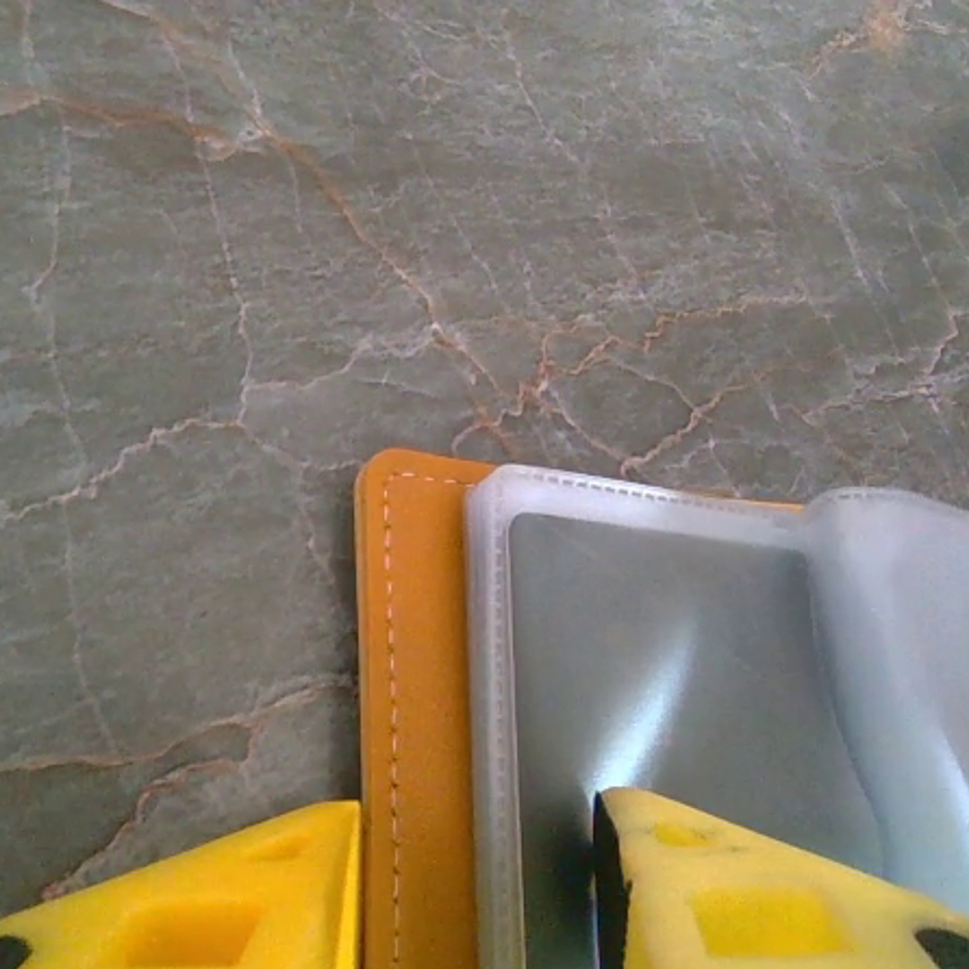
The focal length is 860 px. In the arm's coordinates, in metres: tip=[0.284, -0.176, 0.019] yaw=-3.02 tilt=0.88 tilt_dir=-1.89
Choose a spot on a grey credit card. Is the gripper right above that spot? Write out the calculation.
Grey credit card: at (665, 646)
Going straight down, the gripper lands at: (468, 838)
Offset right in the image: about 0.029 m
Offset up in the image: about 0.025 m
Image right, in the arm's axes = (cos(yaw), sin(yaw)) = (cos(-3.02), sin(-3.02)) = (-0.993, -0.121)
Image up, in the arm's axes = (-sin(yaw), cos(yaw)) = (0.121, -0.993)
Move = offset right * image right + offset up * image up = 0.029 * (-0.993, -0.121) + 0.025 * (0.121, -0.993) = (-0.026, -0.028) m
Goal = tip + move = (0.284, -0.176) + (-0.026, -0.028) = (0.258, -0.204) m
Length of the move = sqrt((-0.026)^2 + (-0.028)^2) = 0.038 m
Lined up (within 0.02 m)? 0.038 >= 0.02, so no
